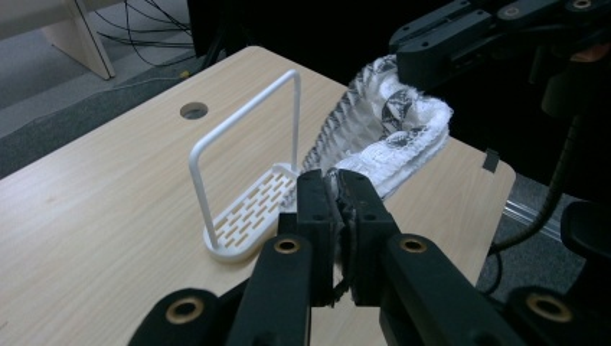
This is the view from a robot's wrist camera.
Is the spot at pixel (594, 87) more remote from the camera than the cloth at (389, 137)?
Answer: Yes
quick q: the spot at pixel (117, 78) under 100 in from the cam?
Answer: Yes
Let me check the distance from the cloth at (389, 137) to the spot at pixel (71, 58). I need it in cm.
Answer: About 219.1 cm
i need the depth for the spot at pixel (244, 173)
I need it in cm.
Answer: About 47.4 cm
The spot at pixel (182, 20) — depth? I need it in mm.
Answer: About 2065 mm
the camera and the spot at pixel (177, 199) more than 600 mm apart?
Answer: No
